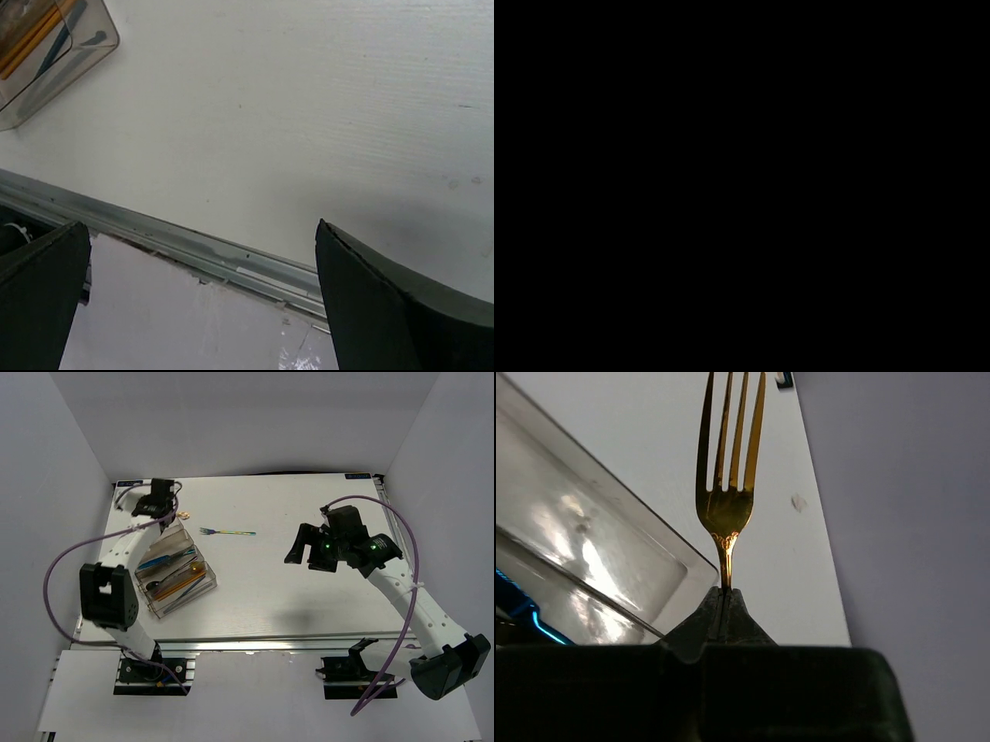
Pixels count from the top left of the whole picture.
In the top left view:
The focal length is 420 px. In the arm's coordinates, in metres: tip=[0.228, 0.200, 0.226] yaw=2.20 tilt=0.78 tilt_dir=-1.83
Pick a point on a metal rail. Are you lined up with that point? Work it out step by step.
Metal rail: pixel (198, 247)
Spot straight below the gripper: (360, 135)
Error right in the picture: about -0.158 m
Error up in the picture: about -0.140 m
Picture right, in the arm's axes = (cos(yaw), sin(yaw)) = (cos(2.20), sin(2.20)) = (-0.589, 0.808)
Picture up, in the arm's axes = (-sin(yaw), cos(yaw)) = (-0.808, -0.589)
Move = error right * picture right + error up * picture up = -0.158 * (-0.589, 0.808) + (-0.140) * (-0.808, -0.589) = (0.206, -0.045) m
New position = tip + move = (0.228, 0.200) + (0.206, -0.045) = (0.434, 0.155) m
Distance to move = sqrt(0.206^2 + (-0.045)^2) = 0.211 m
Lined up (within 0.02 m)? 0.211 >= 0.02, so no
